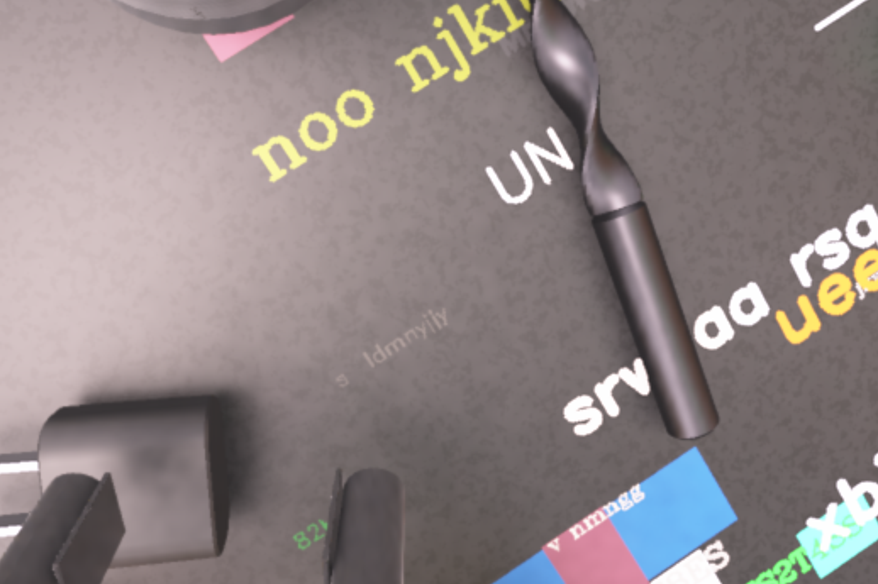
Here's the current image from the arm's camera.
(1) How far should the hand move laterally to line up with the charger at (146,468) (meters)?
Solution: 0.020 m left
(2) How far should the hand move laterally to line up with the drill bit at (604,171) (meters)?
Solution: 0.071 m right
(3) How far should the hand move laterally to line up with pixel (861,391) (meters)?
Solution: 0.141 m right
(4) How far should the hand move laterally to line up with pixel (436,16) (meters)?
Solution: 0.036 m right
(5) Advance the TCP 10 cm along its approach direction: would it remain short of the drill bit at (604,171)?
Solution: no
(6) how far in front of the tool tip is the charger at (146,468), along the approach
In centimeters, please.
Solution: roughly 1.5 cm
